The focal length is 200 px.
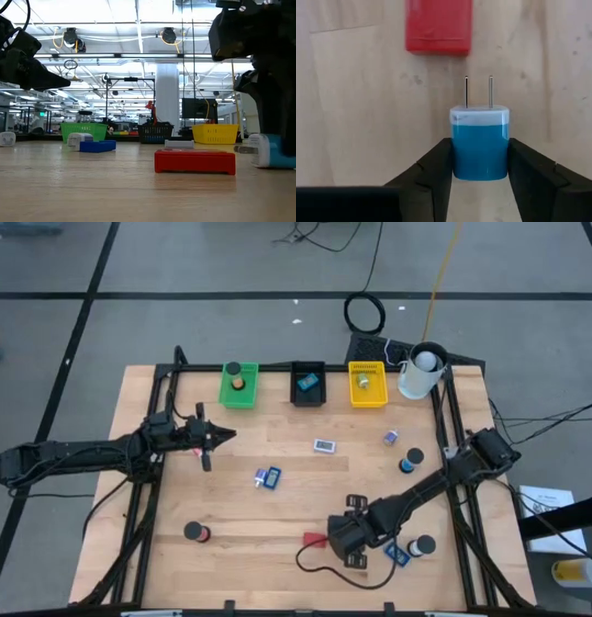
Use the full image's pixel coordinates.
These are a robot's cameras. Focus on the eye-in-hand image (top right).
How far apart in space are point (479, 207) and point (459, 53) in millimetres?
94

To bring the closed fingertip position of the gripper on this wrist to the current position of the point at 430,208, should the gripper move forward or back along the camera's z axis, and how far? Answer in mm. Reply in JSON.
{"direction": "back", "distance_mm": 49}

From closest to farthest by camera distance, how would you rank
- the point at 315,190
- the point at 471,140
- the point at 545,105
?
1. the point at 315,190
2. the point at 471,140
3. the point at 545,105

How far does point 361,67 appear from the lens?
0.123m

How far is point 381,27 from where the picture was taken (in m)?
0.119

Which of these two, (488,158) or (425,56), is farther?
(425,56)

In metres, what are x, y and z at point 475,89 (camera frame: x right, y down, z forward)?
(0.019, -0.013, 0.116)

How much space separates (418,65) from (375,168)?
70mm

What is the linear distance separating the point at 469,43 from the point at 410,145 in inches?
2.71

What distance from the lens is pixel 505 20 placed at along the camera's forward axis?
110mm

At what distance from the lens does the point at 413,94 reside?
12.1cm

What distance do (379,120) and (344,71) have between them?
3.6cm

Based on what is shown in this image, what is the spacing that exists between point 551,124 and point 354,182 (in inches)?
5.00

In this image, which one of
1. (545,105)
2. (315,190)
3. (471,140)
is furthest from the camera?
(545,105)

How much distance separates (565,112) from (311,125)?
155 mm

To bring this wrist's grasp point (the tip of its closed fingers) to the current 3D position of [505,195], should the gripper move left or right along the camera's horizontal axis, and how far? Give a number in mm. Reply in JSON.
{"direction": "right", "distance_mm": 20}

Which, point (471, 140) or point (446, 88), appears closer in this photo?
point (471, 140)

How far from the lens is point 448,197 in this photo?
0.088m

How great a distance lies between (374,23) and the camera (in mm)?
119

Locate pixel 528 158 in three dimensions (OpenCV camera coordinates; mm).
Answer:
(34, 19, 76)

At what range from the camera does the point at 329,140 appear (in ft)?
0.425

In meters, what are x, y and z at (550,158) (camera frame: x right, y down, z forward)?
(0.065, 0.028, 0.115)

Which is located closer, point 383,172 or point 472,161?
point 472,161

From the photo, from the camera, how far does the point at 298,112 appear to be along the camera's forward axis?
0.130 meters

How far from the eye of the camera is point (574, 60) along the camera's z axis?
0.108 meters

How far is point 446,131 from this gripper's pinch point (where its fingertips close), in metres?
0.023

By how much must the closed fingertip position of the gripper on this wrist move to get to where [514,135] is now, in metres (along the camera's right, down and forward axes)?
(0.023, -0.004, 0.008)
